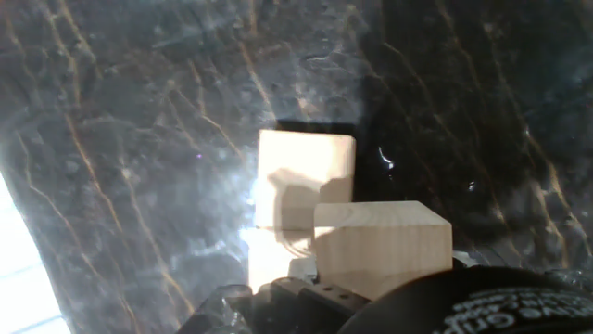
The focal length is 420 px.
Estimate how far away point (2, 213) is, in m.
0.33
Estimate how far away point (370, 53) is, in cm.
31.3
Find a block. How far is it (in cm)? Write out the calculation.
Pixel: (306, 160)
Edge pixels: (302, 230), (307, 133)
Span in pixels = sqrt((307 - 302)**2 + (230 - 133)**2) = 97 px
Real span ~ 6.1 cm
Distance = focal length * real span / span in pixels = 420 * 6.1 / 97 = 26.4 cm
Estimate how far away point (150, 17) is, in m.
0.32
